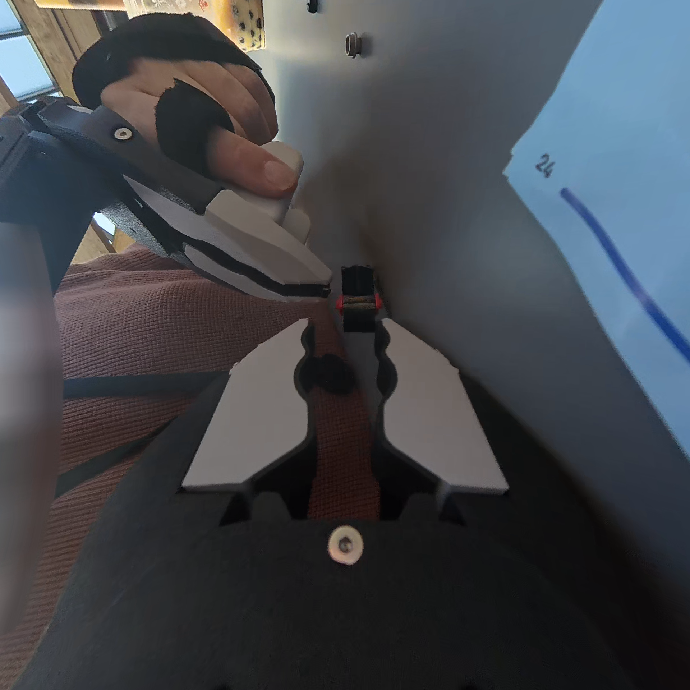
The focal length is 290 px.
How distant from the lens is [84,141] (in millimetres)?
110

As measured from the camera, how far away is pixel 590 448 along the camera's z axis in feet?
0.203

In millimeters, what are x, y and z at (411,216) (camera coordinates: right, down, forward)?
(25, -49, 111)

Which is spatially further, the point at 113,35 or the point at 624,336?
the point at 113,35

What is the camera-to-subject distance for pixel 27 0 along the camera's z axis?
400.1 centimetres

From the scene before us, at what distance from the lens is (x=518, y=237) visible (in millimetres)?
69

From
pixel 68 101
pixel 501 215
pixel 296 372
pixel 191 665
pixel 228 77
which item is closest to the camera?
pixel 191 665

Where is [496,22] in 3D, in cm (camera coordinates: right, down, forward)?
(3.3, -7.1, 6.4)

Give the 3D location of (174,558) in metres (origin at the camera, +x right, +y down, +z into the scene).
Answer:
(-0.028, 0.035, 0.047)

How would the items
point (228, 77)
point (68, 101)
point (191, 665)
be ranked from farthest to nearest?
point (228, 77) → point (68, 101) → point (191, 665)

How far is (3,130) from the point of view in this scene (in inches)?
5.30

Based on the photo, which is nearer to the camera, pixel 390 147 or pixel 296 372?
pixel 296 372

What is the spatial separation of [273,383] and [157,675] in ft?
0.198

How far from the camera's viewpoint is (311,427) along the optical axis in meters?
0.075

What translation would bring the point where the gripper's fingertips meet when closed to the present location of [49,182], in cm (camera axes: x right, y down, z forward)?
(-14.6, -7.1, 0.1)

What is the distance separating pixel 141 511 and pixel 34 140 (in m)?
0.168

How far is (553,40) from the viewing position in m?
0.054

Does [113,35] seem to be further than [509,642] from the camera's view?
Yes

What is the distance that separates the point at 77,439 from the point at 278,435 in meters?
0.212

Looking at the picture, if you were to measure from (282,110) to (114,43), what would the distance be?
215 mm

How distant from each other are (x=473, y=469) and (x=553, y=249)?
0.051 m

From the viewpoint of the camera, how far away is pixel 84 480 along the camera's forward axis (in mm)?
192

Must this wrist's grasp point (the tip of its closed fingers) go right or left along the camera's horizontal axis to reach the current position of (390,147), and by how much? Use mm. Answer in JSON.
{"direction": "right", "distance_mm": 19}

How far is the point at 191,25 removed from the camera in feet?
0.460

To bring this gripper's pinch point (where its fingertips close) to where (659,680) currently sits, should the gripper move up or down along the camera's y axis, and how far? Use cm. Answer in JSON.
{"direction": "down", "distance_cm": 5.6}

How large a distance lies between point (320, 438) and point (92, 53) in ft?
0.757

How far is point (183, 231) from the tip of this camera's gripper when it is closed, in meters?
0.087
